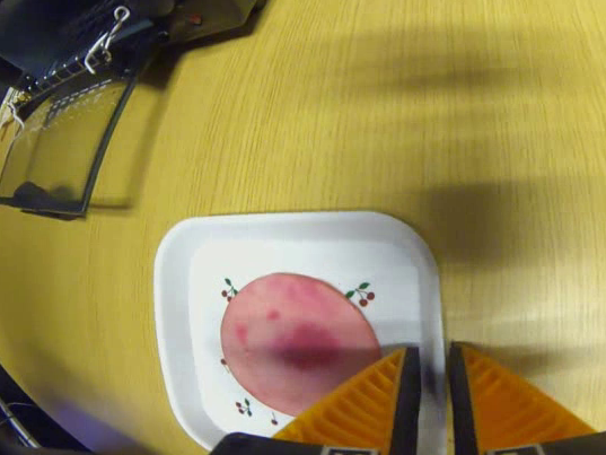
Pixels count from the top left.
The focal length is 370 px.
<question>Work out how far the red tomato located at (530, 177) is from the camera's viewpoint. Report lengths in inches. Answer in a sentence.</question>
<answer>I don't see the red tomato anywhere in the frame.</answer>
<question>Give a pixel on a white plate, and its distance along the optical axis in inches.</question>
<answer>(181, 287), 8.8 inches</answer>
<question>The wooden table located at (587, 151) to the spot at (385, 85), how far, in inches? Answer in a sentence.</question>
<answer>The vector from the wooden table located at (587, 151) to the spot at (385, 85) has a length of 4.5 inches.</answer>
